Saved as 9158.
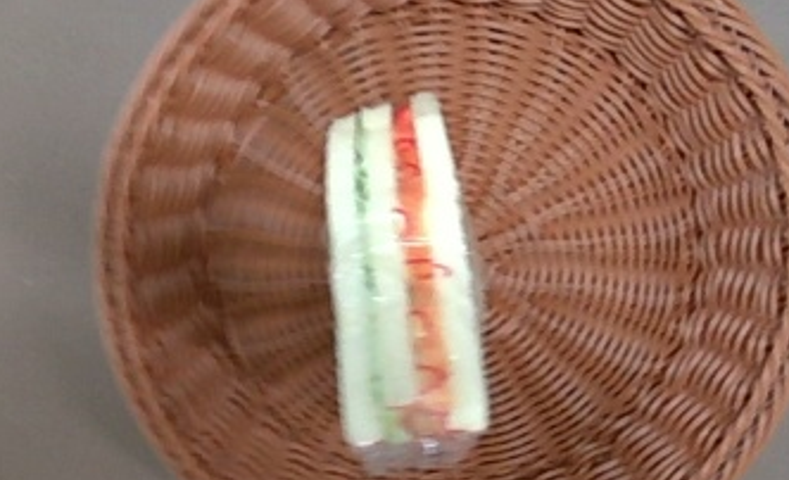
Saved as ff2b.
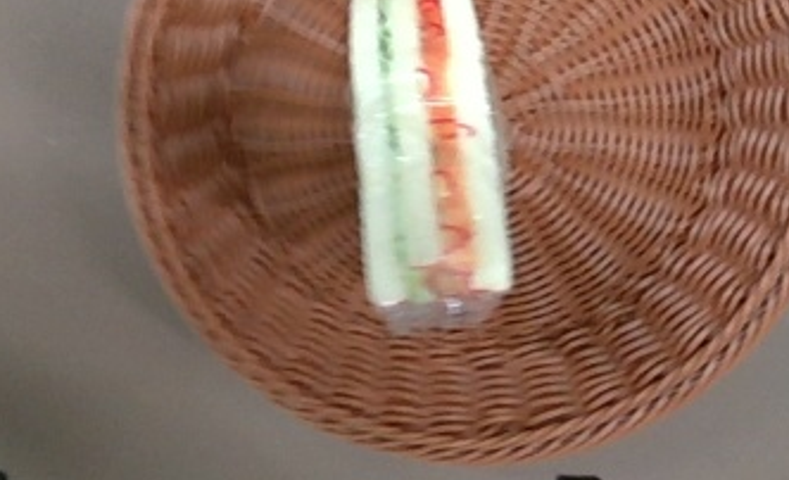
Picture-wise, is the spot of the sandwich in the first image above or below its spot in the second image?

below

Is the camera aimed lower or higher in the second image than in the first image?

lower

